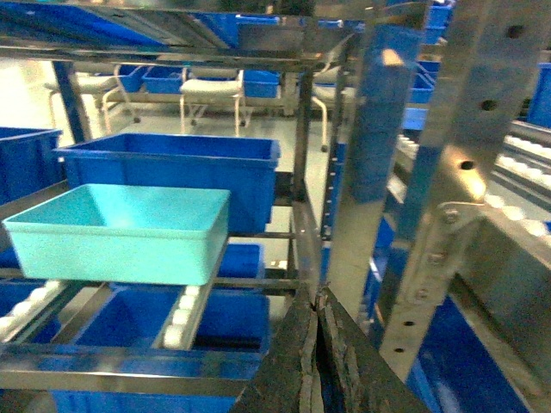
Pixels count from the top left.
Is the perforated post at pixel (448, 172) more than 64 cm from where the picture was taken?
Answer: Nope
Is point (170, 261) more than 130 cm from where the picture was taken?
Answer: Nope
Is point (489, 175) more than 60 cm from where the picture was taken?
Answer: Nope
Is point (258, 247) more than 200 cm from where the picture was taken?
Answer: Nope
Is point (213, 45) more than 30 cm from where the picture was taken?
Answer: Yep
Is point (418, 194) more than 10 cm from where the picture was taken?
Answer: Yep
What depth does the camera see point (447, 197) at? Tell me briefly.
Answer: It's about 30.5 cm away.
